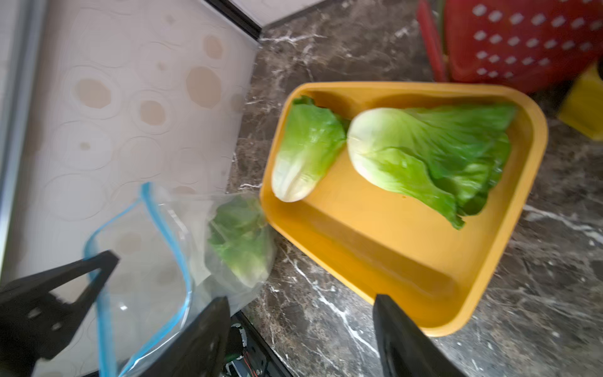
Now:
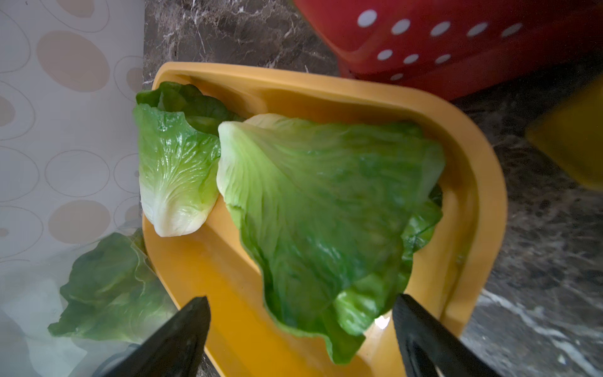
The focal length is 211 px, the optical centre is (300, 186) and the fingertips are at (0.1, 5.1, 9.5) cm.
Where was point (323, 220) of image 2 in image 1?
[456, 136]
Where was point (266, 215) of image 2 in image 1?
[417, 142]
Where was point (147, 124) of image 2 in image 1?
[303, 115]
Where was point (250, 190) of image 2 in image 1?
[400, 136]
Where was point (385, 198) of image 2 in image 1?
[489, 124]
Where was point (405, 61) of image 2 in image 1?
[489, 75]
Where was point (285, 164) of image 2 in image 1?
[425, 120]
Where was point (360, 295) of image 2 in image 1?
[471, 175]
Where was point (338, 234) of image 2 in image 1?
[465, 140]
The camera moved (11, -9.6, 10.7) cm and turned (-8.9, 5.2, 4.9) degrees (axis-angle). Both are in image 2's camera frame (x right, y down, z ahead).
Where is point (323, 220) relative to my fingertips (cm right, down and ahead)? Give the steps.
Match in image 1: (456, 136)
Lens distortion: small
With the camera's turn undone = (456, 136) rotated by (8.9, -5.2, -4.9) degrees = (429, 91)
Disparity in y = 91 − 220 = -129 px
Pixels from centre = 91 − 186 = -95 px
Depth = (focal length × move down − pixels from centre × move ahead) / disparity = (211 × (-9.6) − (-95) × 10.7) / (-129) = (-2025.6 − (-1016.5)) / (-129) = -1009.1 / (-129) = 7.8 cm
Right of the camera = (x − centre x) × depth / focal length = (323 − 300) × 7.8 / 211 = 0.9 cm
Down from the camera = (y − centre y) × depth / focal length = (220 − 186) × 7.8 / 211 = 1.3 cm
Offset = (right, down, depth) − fingertips = (0.9, 1.3, 7.8) − (0.1, 5.1, 9.5) = (0.8, -3.8, -1.7) cm
Between the fingers? no
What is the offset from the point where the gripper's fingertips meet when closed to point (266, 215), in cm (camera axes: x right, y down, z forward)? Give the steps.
Match in image 1: (417, 142)
Lens distortion: small
With the camera's turn undone = (417, 142) rotated by (8.9, -5.2, -4.9) degrees = (393, 100)
Disparity in x = 393 − 266 = 127 px
Pixels from centre = 393 − 300 = 93 px
Depth = (focal length × move right − pixels from centre × move ahead) / disparity = (211 × 11 − 93 × 10.7) / 127 = (2321 − 995.1) / 127 = 1325.9 / 127 = 10.4 cm
Right of the camera = (x − centre x) × depth / focal length = (266 − 300) × 10.4 / 211 = -1.7 cm
Down from the camera = (y − centre y) × depth / focal length = (215 − 186) × 10.4 / 211 = 1.4 cm
Offset = (right, down, depth) − fingertips = (-1.7, 1.4, 10.4) − (0.1, 5.1, 9.5) = (-1.8, -3.7, 0.9) cm
Between the fingers? no
